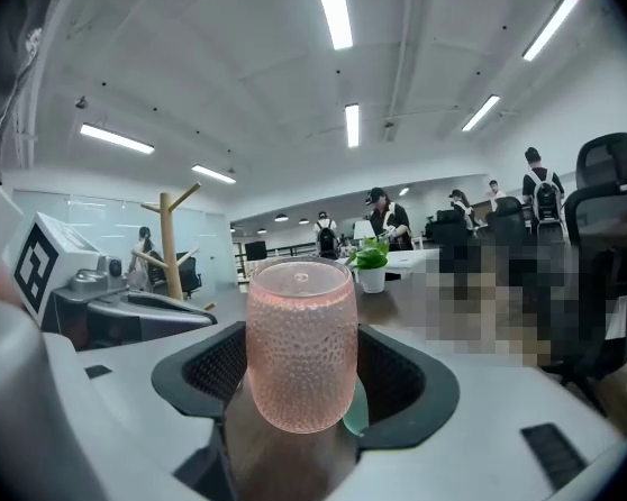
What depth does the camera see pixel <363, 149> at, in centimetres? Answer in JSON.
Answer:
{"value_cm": 404.2}
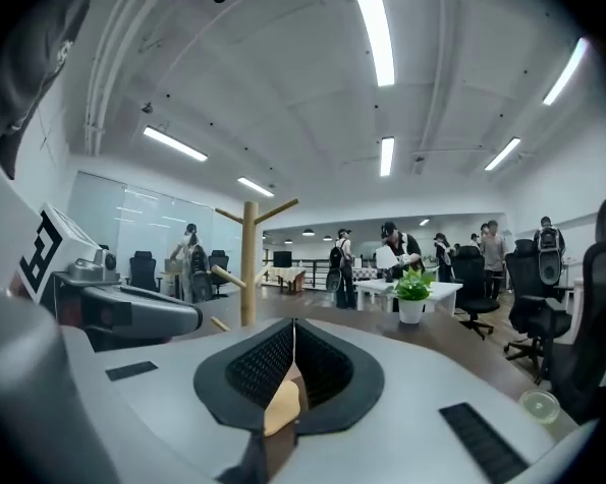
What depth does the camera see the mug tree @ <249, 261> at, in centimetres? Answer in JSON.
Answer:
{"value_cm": 21.3}
